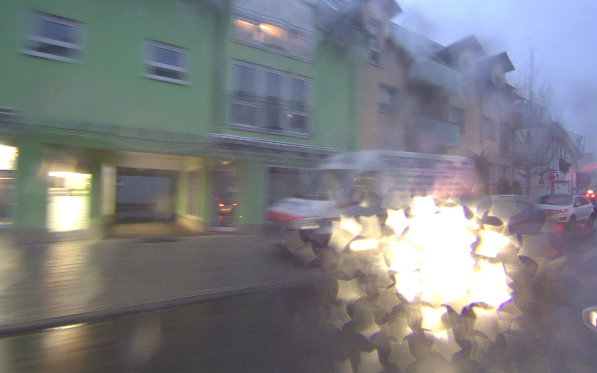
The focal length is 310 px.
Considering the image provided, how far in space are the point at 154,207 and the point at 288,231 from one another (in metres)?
23.9

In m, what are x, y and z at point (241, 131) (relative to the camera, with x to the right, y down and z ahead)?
(-1.94, -1.78, 9.96)

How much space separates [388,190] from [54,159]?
8.46 m

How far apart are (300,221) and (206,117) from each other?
202 inches

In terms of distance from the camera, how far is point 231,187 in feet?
34.5

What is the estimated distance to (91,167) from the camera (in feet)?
29.2

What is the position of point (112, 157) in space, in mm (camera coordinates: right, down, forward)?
(-8053, -1297, 13097)

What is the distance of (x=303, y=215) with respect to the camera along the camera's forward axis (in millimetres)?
6217

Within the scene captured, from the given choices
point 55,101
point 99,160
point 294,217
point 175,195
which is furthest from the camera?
point 175,195

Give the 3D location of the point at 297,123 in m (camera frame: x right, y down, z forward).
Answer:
(-0.12, -2.30, 11.27)

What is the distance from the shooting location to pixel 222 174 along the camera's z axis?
34.9 feet

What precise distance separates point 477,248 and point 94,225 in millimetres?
9695

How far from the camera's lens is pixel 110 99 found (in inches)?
326

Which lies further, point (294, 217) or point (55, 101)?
point (55, 101)

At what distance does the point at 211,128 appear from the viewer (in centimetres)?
958

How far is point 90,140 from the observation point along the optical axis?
26.5 feet

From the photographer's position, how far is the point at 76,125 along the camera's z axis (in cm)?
791

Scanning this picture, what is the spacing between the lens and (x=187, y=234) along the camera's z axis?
924 cm

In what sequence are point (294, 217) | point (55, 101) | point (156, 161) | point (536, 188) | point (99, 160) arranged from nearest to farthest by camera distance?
1. point (294, 217)
2. point (55, 101)
3. point (99, 160)
4. point (156, 161)
5. point (536, 188)

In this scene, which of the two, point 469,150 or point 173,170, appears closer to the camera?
point 173,170

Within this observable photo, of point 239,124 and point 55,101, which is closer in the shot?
point 55,101

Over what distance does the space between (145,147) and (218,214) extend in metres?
3.26

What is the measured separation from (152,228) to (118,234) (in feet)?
6.33
